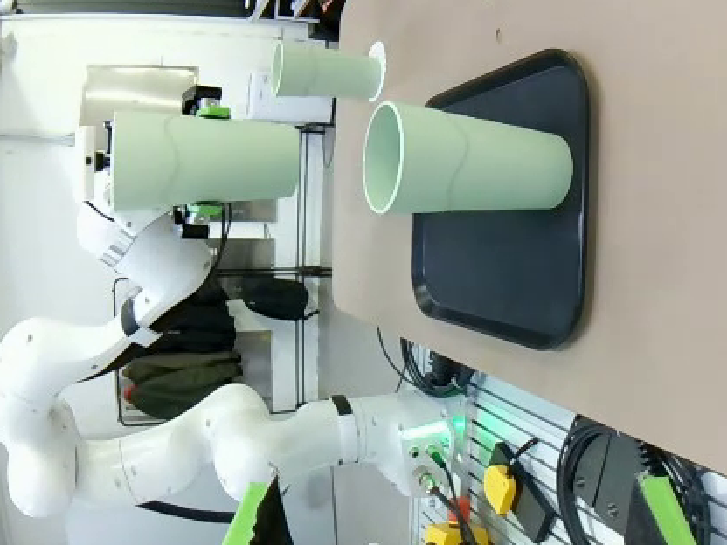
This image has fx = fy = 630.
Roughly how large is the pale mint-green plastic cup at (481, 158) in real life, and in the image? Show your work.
Actual size ≈ 17.1 cm
Endpoints: (364, 158), (570, 158)
Apparent size = 570 - 364 = 206 px
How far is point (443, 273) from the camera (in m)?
0.750
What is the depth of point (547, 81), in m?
0.536
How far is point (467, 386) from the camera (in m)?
0.991
